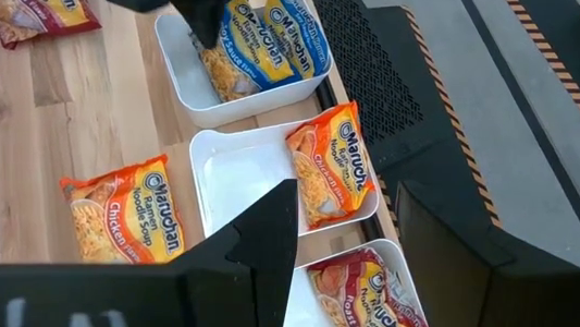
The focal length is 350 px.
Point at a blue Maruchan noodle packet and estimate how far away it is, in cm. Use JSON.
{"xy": [293, 24], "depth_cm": 44.6}
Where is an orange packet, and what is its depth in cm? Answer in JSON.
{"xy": [128, 229], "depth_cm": 37.9}
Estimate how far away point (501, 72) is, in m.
1.81
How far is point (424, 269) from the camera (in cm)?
8.3
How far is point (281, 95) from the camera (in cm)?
46.5
